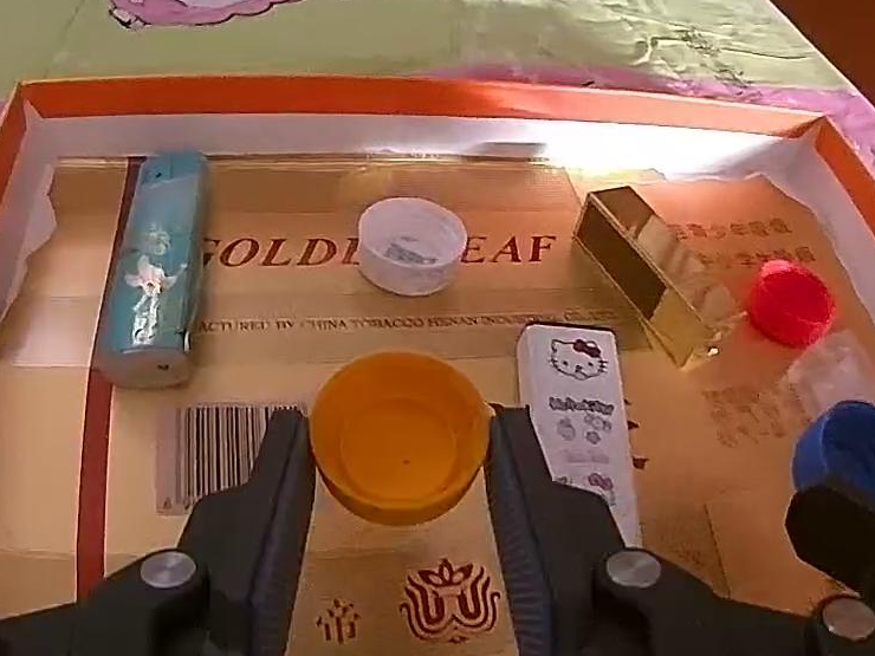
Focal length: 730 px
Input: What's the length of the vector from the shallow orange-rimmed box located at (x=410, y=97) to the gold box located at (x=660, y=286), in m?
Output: Approx. 0.097m.
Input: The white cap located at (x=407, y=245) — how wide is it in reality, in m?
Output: Approx. 0.030m.
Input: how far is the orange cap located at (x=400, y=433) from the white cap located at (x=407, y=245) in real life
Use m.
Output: Approx. 0.087m.
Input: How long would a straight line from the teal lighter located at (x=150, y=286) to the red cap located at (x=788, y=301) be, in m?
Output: Approx. 0.189m.
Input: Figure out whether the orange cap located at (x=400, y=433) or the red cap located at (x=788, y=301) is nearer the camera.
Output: The orange cap.
